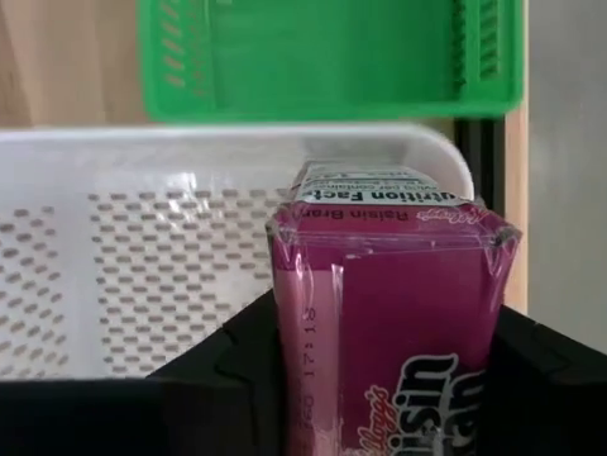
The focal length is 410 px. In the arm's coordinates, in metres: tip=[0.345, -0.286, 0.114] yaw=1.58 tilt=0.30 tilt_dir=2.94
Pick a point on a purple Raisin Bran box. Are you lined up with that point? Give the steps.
Purple Raisin Bran box: at (388, 331)
Going straight down, the gripper lands at: (375, 297)
Offset right in the picture ≈ -0.004 m
Offset up in the picture ≈ 0.004 m
Picture right, in the arm's axes = (cos(yaw), sin(yaw)) = (cos(1.58), sin(1.58)) = (-0.009, 1.000)
Picture up, in the arm's axes = (-sin(yaw), cos(yaw)) = (-1.000, -0.009)
Move = offset right × picture right + offset up × picture up = -0.004 × (-0.009, 1.000) + 0.004 × (-1.000, -0.009) = (-0.004, -0.004) m
Goal = tip + move = (0.345, -0.286) + (-0.004, -0.004) = (0.341, -0.290) m
Distance to move = √((-0.004)² + (-0.004)²) = 0.006 m
Lined up (within 0.02 m)? 0.006 < 0.02, so yes
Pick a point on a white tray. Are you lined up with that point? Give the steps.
White tray: at (98, 253)
Going straight down, the gripper lands at: (375, 297)
Offset right in the picture ≈ -0.130 m
Offset up in the picture ≈ -0.002 m
Picture right, in the arm's axes = (cos(yaw), sin(yaw)) = (cos(1.58), sin(1.58)) = (-0.009, 1.000)
Picture up, in the arm's axes = (-sin(yaw), cos(yaw)) = (-1.000, -0.009)
Move = offset right × picture right + offset up × picture up = -0.130 × (-0.009, 1.000) + (-0.002) × (-1.000, -0.009) = (0.003, -0.130) m
Goal = tip + move = (0.345, -0.286) + (0.003, -0.130) = (0.348, -0.416) m
Distance to move = √(0.003² + (-0.130)²) = 0.130 m
Lined up (within 0.02 m)? 0.130 ≥ 0.02, so no
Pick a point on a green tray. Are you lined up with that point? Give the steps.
Green tray: at (325, 57)
Going straight down, the gripper lands at: (375, 297)
Offset right in the picture ≈ -0.008 m
Offset up in the picture ≈ 0.101 m
Picture right, in the arm's axes = (cos(yaw), sin(yaw)) = (cos(1.58), sin(1.58)) = (-0.009, 1.000)
Picture up, in the arm's axes = (-sin(yaw), cos(yaw)) = (-1.000, -0.009)
Move = offset right × picture right + offset up × picture up = -0.008 × (-0.009, 1.000) + 0.101 × (-1.000, -0.009) = (-0.101, -0.009) m
Goal = tip + move = (0.345, -0.286) + (-0.101, -0.009) = (0.244, -0.295) m
Distance to move = √((-0.101)² + (-0.009)²) = 0.101 m
Lined up (within 0.02 m)? 0.101 ≥ 0.02, so no
